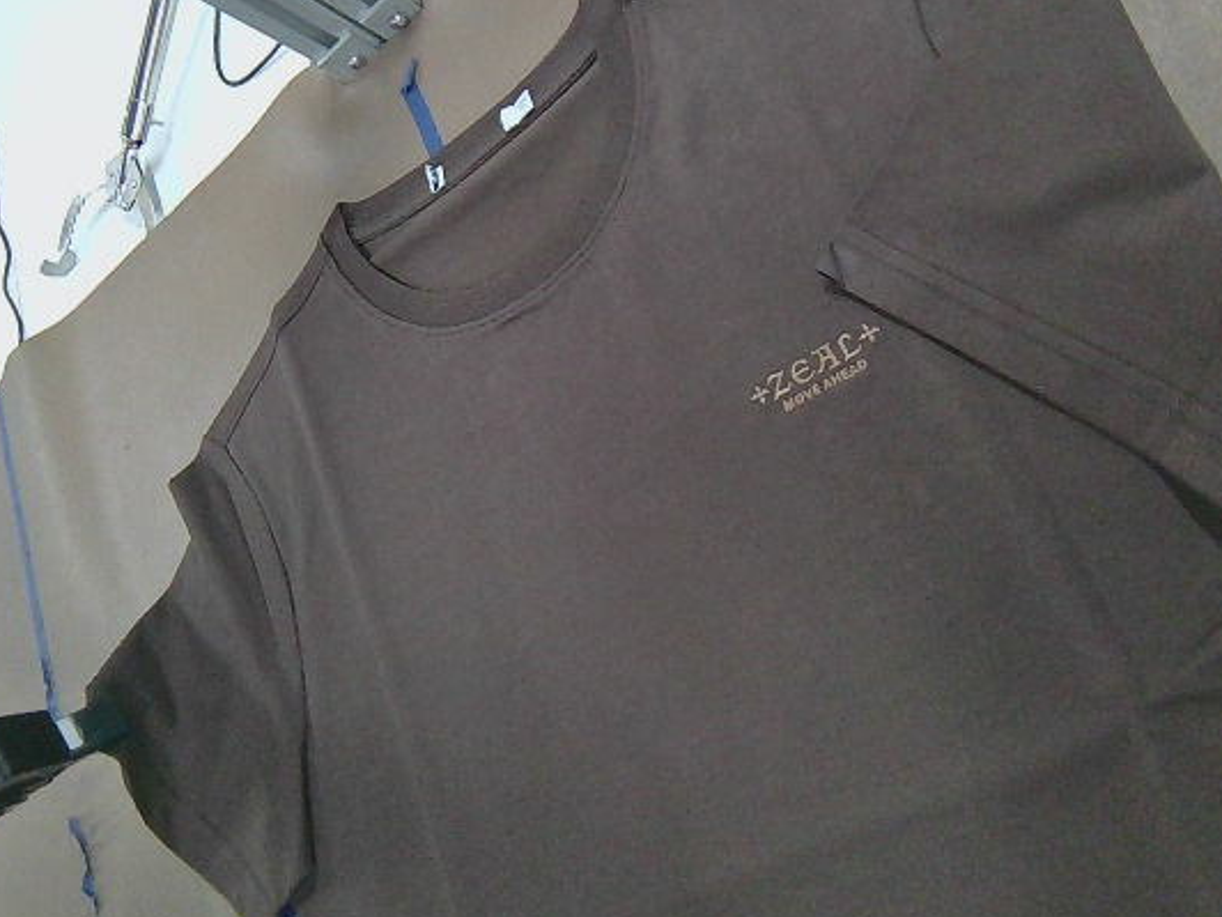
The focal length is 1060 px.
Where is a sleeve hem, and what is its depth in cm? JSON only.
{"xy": [1163, 421], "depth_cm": 33.3}
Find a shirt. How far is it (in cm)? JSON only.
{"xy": [733, 509], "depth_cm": 41.5}
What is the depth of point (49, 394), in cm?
70.2
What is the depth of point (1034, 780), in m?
0.342
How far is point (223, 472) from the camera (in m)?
0.589
